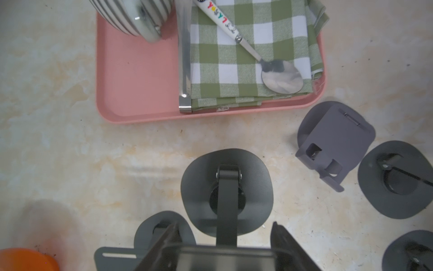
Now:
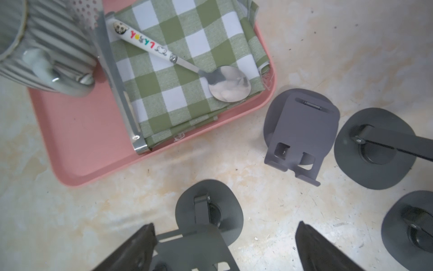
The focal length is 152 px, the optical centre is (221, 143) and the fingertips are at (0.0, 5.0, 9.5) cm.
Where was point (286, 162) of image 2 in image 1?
[314, 163]
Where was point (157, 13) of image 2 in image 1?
out of view
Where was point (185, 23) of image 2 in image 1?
[256, 12]
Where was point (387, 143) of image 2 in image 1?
[414, 173]
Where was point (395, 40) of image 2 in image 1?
out of view
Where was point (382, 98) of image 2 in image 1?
[415, 136]
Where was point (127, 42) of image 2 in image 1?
[201, 11]
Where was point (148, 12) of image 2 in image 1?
out of view
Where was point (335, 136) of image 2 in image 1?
[363, 156]
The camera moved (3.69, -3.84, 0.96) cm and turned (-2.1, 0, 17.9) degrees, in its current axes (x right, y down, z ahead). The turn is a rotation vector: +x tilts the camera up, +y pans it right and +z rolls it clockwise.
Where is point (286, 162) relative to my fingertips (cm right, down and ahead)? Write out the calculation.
Match in image 1: (314, 163)
Lens distortion: small
Corrected for the turn = (314, 163) rotated by (2.1, 0, -17.9) degrees = (315, 128)
Disparity in y = 128 - 162 = -34 px
Pixels from centre = 128 - 143 = -15 px
Depth = (focal length * move down - pixels from centre * move ahead) / disparity = (152 * (-3.84) - (-15) * 0.96) / (-34) = (-583.68 - (-14.4)) / (-34) = -569.28 / (-34) = 16.7 cm
Right of the camera = (x - centre x) * depth / focal length = (286 - 221) * 16.7 / 152 = 7.1 cm
Down from the camera = (y - centre y) * depth / focal length = (162 - 143) * 16.7 / 152 = 2.1 cm
From the fingertips = (right, down, depth) - fingertips = (7.1, 2.1, 16.7) - (0.0, 5.0, 9.5) = (7.1, -2.9, 7.2) cm
If I closed now, would that point be between the fingertips? no
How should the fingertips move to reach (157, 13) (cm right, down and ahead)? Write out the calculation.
Match in image 1: out of view, so can't triangulate
Depth by eye ≈ 18.0 cm
Right of the camera ≈ -7.7 cm
Down from the camera ≈ -14.5 cm
From the fingertips = (right, down, depth) - fingertips = (-7.7, -14.5, 18.0) - (0.0, 5.0, 9.5) = (-7.7, -19.5, 8.5) cm
If I closed now, would that point be between the fingertips? no
